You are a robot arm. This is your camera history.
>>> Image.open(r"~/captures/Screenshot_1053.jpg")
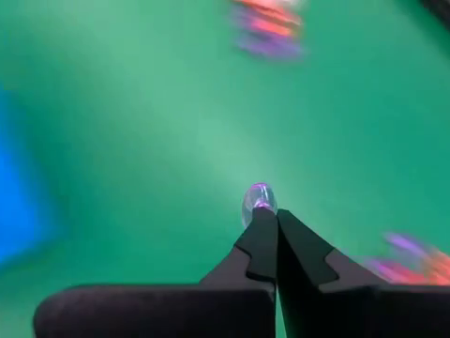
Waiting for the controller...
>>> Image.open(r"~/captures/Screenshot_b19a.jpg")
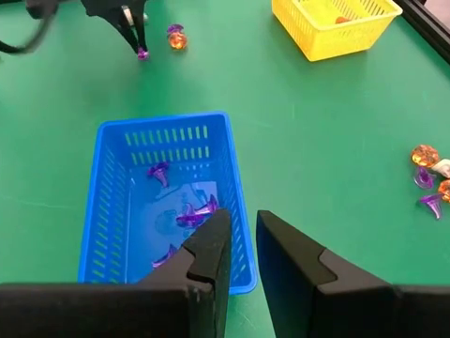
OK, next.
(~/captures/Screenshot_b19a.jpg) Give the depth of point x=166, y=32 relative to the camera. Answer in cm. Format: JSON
{"answer_cm": 43.0}
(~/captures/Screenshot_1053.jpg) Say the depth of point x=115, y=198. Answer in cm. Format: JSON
{"answer_cm": 21.3}
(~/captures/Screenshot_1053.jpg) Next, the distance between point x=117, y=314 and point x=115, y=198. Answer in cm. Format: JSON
{"answer_cm": 18.7}
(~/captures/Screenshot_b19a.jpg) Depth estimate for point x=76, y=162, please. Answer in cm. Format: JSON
{"answer_cm": 30.7}
